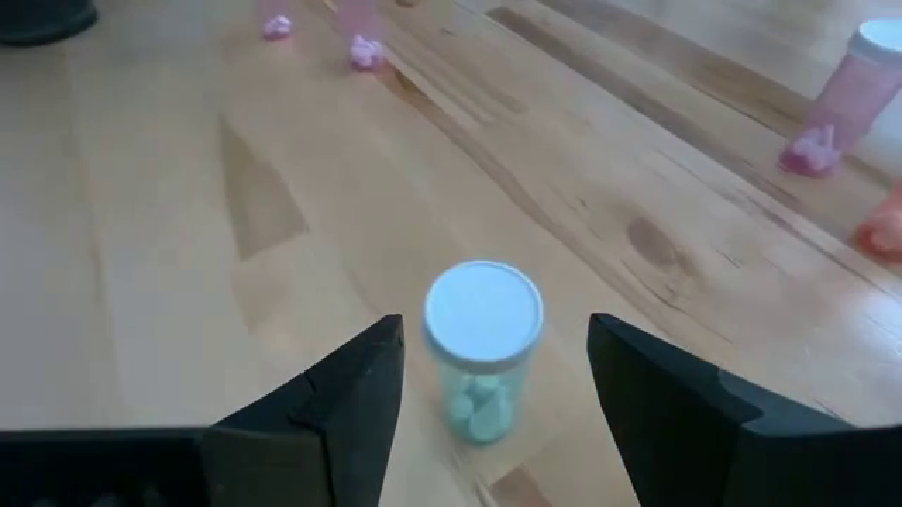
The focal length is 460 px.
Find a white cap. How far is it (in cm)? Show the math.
Position in the image: (484, 311)
Edge pixels: (424, 317), (543, 317)
Apparent span = 543 - 424 = 119 px
True span ≈ 2.6 cm
Distance = focal length * true span / apparent span = 460 * 2.6 / 119 = 10.1 cm
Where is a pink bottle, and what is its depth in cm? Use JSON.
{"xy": [863, 86], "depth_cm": 18.0}
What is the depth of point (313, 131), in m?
0.247
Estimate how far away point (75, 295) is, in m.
0.182
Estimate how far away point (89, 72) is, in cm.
29.4
